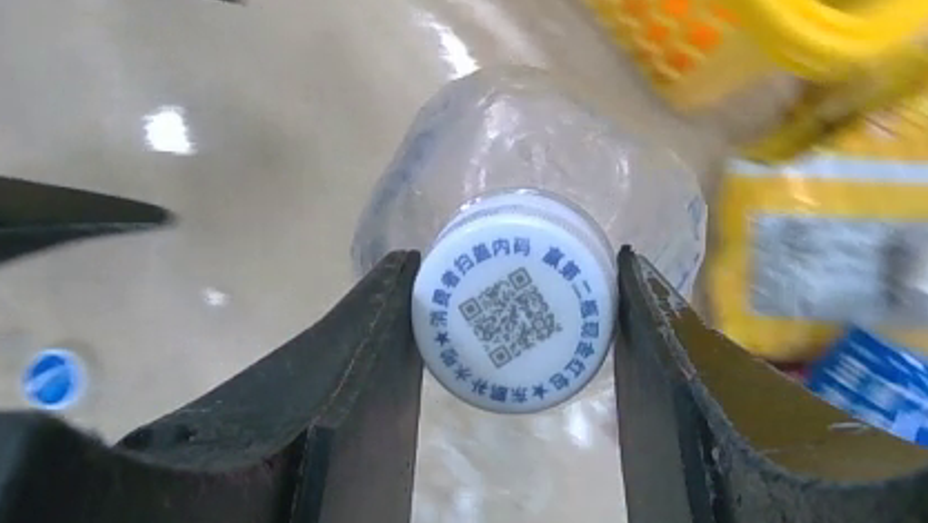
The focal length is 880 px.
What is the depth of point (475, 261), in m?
0.125
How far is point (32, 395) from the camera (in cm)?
41.5
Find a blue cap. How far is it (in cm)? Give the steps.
Position in the image: (56, 375)
Edge pixels: (23, 379), (87, 379)
Size in pixels = 87 - 23 = 64 px
Real size ≈ 3.0 cm
Distance = focal length * real size / size in pixels = 880 * 3.0 / 64 = 41.2 cm
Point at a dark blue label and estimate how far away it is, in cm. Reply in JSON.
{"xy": [926, 401], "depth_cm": 34.5}
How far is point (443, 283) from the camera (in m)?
0.126
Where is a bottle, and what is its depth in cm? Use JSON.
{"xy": [521, 230], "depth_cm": 12.5}
